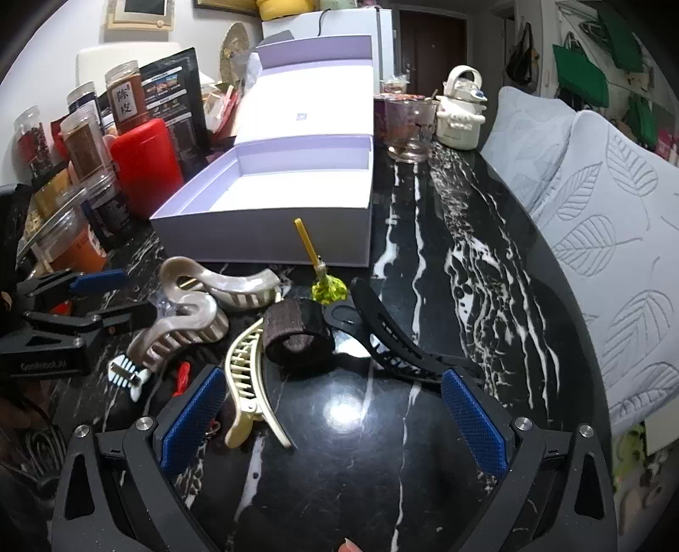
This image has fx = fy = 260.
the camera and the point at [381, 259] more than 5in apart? yes
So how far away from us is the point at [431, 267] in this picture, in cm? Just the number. 22.1
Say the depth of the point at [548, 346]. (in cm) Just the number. 15.4
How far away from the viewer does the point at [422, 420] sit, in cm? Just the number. 13.5
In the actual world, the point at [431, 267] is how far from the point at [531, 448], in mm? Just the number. 186
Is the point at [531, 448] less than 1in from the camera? no
